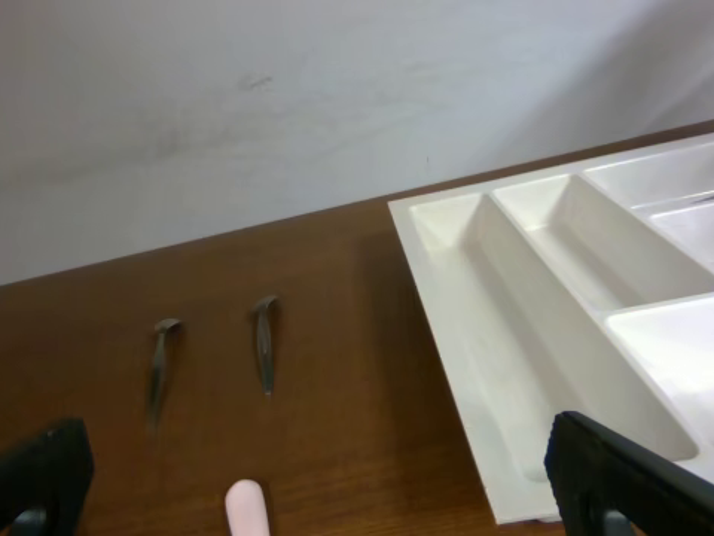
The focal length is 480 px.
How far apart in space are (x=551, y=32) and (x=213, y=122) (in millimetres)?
407

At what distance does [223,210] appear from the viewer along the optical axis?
0.62 m

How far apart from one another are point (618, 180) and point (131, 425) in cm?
46.8

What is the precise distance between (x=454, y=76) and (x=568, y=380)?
1.311 ft

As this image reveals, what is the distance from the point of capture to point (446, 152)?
0.62 m

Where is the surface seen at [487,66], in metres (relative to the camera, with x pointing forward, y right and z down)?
(0.578, 0.152, -0.237)

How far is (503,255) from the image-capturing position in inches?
16.26

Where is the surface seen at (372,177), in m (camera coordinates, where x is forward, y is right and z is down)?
(0.625, 0.019, -0.116)

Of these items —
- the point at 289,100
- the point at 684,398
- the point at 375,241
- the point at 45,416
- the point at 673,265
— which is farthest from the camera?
the point at 289,100

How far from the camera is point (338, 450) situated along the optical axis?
0.30 meters

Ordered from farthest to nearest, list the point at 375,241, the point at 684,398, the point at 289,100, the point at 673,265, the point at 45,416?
the point at 289,100 > the point at 375,241 > the point at 45,416 > the point at 673,265 > the point at 684,398

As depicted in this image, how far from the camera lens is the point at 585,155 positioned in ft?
2.03

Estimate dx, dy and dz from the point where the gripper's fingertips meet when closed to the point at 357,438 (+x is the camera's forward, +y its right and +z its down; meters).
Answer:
(0.210, 0.008, 0.073)

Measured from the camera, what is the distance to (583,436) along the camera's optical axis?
86mm

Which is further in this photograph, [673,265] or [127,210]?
[127,210]

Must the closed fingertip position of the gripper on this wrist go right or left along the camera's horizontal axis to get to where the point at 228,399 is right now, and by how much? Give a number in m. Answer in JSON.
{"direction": "left", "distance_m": 0.089}

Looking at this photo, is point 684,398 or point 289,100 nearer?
point 684,398

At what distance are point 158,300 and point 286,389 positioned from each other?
228 millimetres

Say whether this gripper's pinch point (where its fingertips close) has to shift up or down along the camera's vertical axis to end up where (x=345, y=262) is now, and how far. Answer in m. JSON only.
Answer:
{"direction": "up", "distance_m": 0.039}

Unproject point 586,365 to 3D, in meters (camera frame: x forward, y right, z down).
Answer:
(0.292, 0.134, 0.057)

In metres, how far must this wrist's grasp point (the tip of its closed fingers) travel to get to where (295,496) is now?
0.21

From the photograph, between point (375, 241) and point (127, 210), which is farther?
point (127, 210)

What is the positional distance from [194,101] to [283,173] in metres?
0.14

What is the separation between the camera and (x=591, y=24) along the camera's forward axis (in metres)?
0.57

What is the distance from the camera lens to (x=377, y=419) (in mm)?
316

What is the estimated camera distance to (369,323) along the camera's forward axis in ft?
1.32

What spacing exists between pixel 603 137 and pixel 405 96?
0.863 feet
